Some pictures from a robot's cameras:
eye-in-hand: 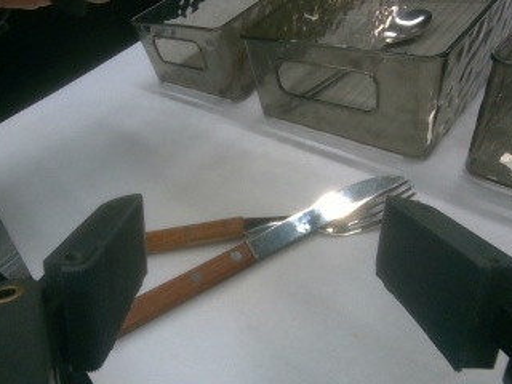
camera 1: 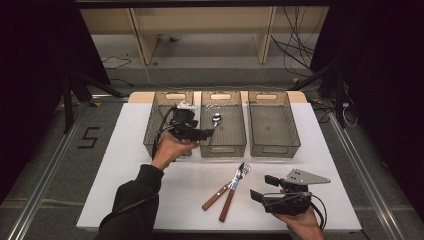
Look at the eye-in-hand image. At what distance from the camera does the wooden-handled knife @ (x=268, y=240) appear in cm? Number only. 21.6
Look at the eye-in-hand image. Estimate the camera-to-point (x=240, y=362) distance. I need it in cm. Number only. 17.9
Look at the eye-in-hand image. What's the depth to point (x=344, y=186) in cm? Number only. 24.6
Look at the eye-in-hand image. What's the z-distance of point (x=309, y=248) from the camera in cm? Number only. 21.7
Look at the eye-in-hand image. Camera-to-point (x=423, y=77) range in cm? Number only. 20.2
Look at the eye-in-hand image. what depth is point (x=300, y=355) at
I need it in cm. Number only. 17.6
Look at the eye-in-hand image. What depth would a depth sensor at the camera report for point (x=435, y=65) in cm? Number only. 19.5
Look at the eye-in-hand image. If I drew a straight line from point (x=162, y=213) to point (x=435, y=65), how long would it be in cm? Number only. 20.4
